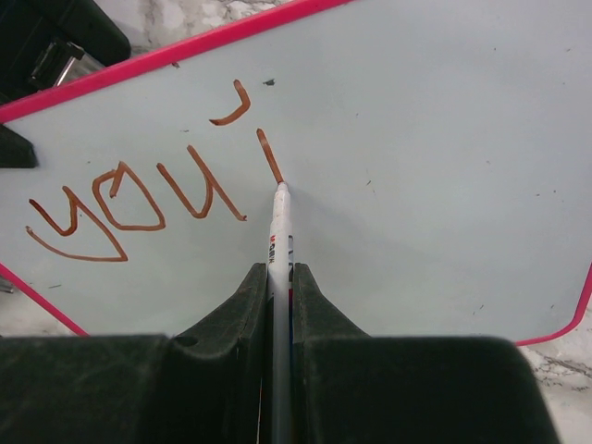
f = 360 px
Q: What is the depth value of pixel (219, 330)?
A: Approximately 3.2 inches
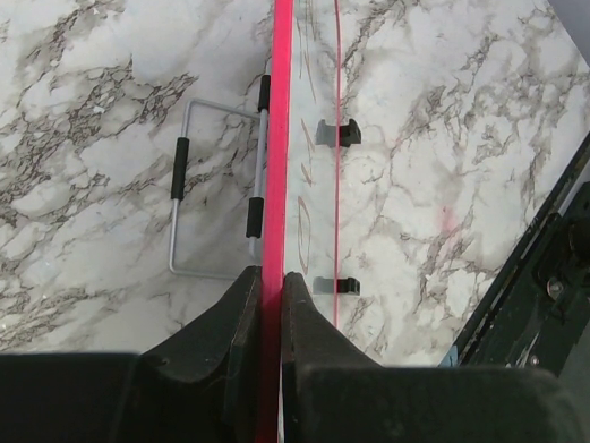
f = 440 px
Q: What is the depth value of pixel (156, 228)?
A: Approximately 14.1 inches
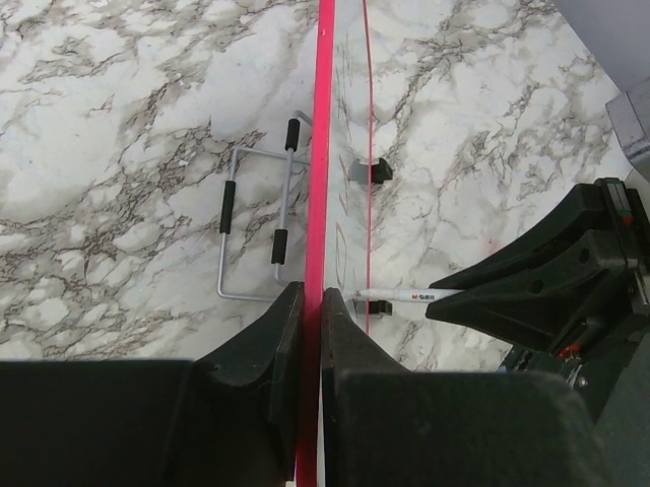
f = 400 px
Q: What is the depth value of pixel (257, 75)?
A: Approximately 17.0 inches
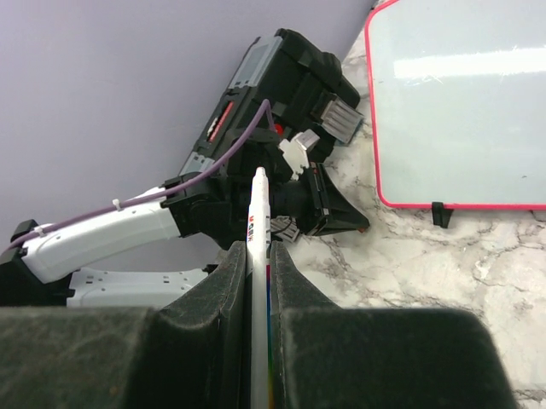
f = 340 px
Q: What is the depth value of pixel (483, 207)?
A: Approximately 15.0 inches
